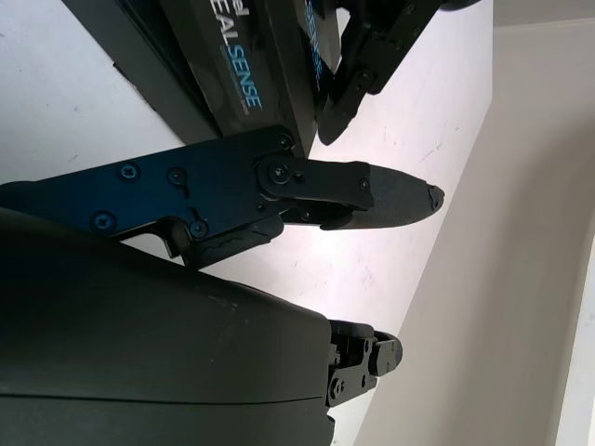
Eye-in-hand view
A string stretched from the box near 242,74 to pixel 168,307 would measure twelve centimetres.
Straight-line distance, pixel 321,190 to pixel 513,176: eighty-nine centimetres.
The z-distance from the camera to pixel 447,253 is eighty-one centimetres.
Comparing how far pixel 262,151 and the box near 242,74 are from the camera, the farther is the box near 242,74.
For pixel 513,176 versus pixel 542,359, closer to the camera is pixel 542,359.
